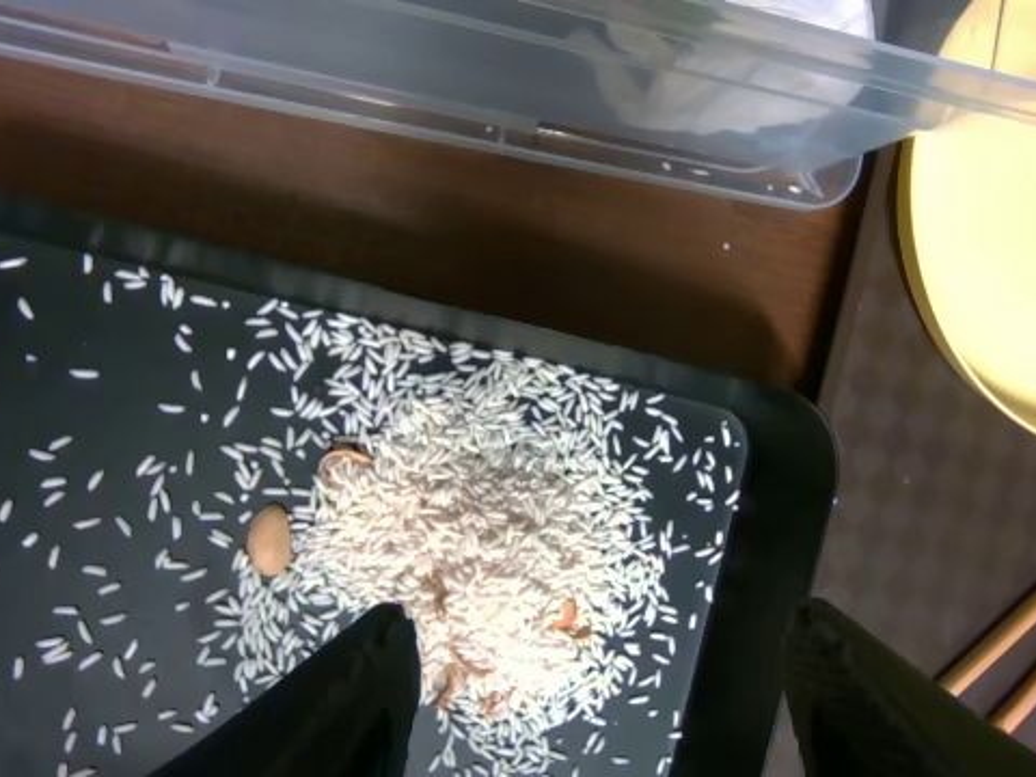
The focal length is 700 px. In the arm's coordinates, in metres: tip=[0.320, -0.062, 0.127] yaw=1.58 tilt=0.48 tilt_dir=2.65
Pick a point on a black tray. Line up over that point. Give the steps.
Black tray: at (26, 432)
Spot straight below the gripper: (489, 481)
Offset right in the image ≈ -0.129 m
Offset up in the image ≈ 0.016 m
Image right, in the arm's axes = (cos(yaw), sin(yaw)) = (cos(1.58), sin(1.58)) = (-0.009, 1.000)
Image up, in the arm's axes = (-sin(yaw), cos(yaw)) = (-1.000, -0.009)
Move = offset right × image right + offset up × image up = -0.129 × (-0.009, 1.000) + 0.016 × (-1.000, -0.009) = (-0.015, -0.129) m
Target = tip + move = (0.320, -0.062) + (-0.015, -0.129) = (0.305, -0.191) m
Length of the move = √((-0.015)² + (-0.129)²) = 0.130 m
Lined up already (within 0.02 m)? 0.130 ≥ 0.02, so no
